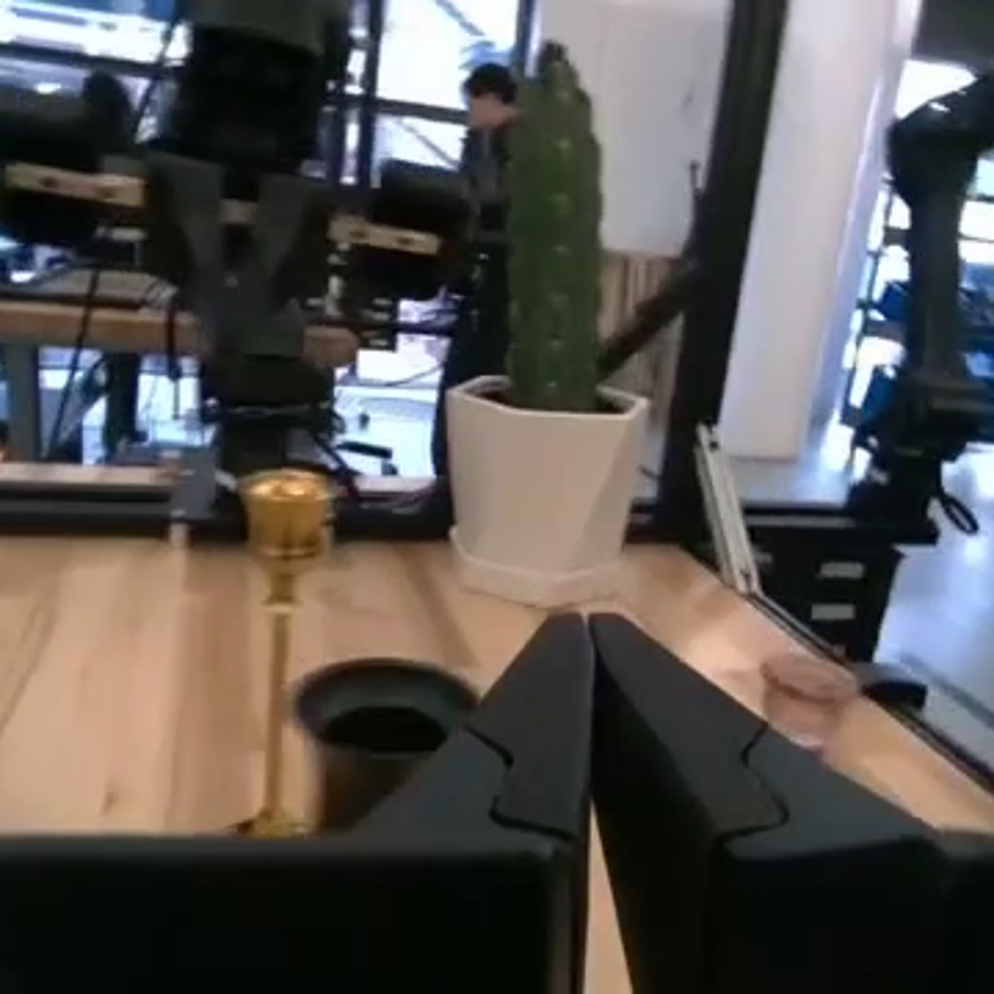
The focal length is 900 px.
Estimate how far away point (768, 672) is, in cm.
37.9
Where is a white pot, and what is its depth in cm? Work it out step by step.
Pixel: (542, 470)
Edges: (452, 483), (630, 504)
Size in the image = √((630 − 452)² + (504 − 483)²) = 179 px
Physical size ≈ 13.2 cm
Distance = focal length × physical size ÷ size in the image = 900 × 13.2 ÷ 179 = 66.4 cm
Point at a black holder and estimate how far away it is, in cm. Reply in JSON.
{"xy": [382, 708], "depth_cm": 16.3}
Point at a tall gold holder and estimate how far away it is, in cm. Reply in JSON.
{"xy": [285, 495], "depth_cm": 30.9}
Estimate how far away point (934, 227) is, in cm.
82.1
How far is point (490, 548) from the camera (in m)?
0.657
